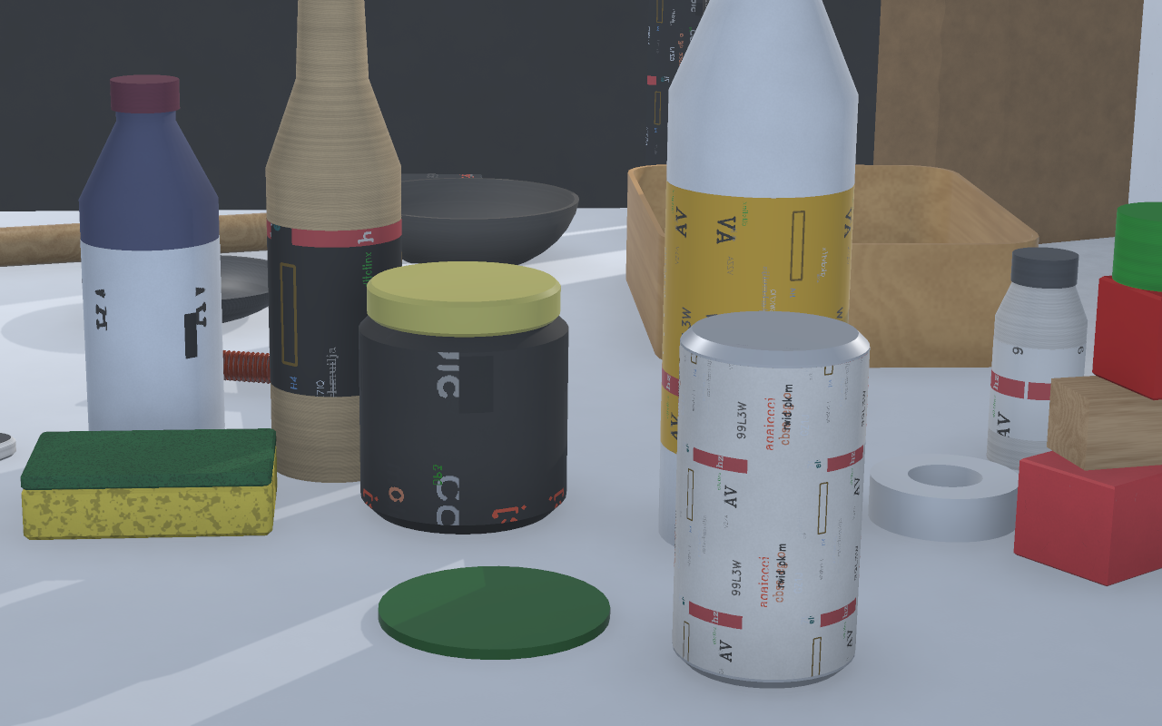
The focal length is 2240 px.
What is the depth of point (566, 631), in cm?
82.4
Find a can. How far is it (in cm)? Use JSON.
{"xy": [769, 496], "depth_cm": 76.3}
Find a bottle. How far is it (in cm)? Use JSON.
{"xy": [1033, 350], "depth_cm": 102.0}
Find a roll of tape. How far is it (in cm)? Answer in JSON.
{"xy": [943, 497], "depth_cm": 93.4}
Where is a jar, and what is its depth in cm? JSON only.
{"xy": [463, 397], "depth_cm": 91.7}
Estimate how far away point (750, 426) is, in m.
0.758
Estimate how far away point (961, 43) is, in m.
5.538
